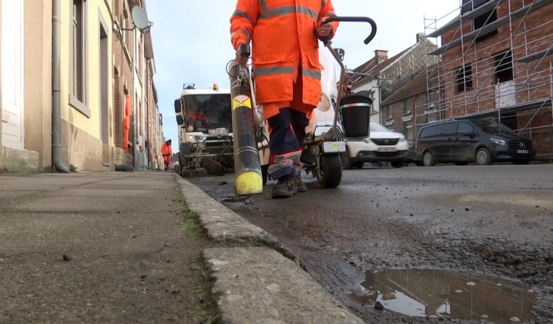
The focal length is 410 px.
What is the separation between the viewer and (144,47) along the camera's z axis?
1046 inches

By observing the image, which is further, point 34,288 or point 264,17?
point 264,17

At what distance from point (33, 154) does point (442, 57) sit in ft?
72.3

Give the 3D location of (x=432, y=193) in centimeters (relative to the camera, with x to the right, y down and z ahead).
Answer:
(139, 28, 363)

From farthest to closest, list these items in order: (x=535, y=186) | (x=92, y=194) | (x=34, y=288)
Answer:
(x=535, y=186)
(x=92, y=194)
(x=34, y=288)

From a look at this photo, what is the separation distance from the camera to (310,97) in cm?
346

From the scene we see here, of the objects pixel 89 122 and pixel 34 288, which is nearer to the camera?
pixel 34 288

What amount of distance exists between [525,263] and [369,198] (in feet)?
6.23

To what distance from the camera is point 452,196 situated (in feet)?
10.9

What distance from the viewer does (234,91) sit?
10.1ft

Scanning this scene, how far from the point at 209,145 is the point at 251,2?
7313 mm

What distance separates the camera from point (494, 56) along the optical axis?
63.3 ft

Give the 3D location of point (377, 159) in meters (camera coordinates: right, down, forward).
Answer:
(3.01, -0.07, 12.09)

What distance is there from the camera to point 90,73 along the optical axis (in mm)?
8414

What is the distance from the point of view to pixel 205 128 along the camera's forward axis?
10.8 metres

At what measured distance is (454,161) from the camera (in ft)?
47.0

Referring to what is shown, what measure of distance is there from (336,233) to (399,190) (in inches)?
83.8

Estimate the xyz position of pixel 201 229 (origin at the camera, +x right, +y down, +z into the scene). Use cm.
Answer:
(-30, 27, 162)

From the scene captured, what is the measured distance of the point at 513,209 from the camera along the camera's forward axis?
101 inches

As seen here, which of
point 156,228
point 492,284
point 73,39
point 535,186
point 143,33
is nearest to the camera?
point 492,284

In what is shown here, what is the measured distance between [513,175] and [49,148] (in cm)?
660

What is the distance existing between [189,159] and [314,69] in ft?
22.6

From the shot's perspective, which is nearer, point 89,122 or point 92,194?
point 92,194
